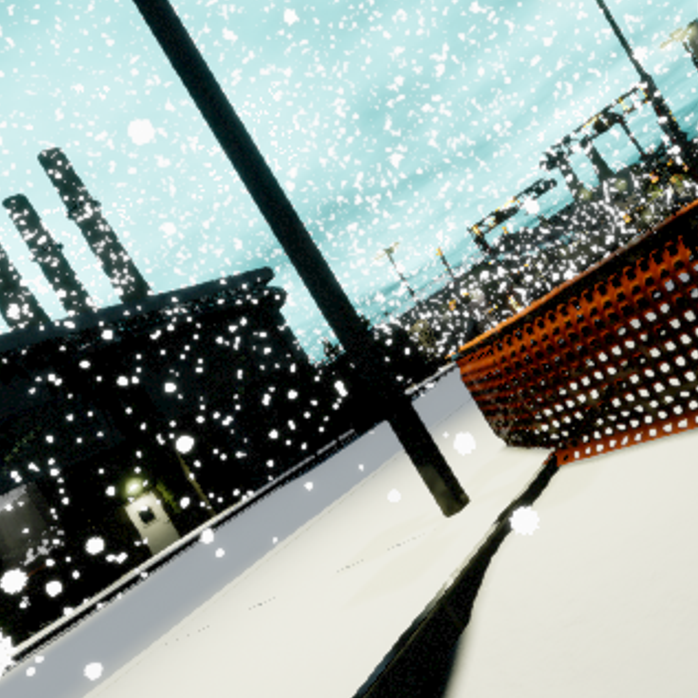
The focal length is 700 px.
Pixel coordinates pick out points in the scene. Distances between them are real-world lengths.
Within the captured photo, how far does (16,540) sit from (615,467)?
32432mm

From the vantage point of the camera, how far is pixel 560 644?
3227 mm

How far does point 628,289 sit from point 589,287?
32 centimetres

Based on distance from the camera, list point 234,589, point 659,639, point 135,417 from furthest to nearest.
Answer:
point 135,417, point 234,589, point 659,639

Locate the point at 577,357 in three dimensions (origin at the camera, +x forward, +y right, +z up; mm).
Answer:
(4874, 1668, -67)

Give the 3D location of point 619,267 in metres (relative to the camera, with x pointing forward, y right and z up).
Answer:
(4.34, 1.76, 0.52)

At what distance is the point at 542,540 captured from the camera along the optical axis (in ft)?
13.7

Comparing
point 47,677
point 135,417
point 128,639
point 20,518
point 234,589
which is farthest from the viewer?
point 135,417

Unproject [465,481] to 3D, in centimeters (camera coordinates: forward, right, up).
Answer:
(659, 115, -127)

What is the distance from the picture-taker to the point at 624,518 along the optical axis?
3.72 meters

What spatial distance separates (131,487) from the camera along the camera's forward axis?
31.7 meters

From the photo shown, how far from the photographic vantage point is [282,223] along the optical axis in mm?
5718

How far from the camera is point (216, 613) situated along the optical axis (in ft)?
26.0

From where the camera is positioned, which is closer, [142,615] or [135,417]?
[142,615]

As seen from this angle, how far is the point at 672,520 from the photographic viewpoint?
10.8 feet

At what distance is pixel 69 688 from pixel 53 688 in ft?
4.16

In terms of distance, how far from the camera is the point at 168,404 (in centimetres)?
3450

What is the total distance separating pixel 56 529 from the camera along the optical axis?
29242 millimetres

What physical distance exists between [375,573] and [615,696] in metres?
2.77

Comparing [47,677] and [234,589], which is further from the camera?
[47,677]

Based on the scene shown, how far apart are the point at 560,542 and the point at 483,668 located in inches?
34.2

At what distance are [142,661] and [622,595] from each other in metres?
6.18

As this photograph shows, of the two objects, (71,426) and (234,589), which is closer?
(234,589)
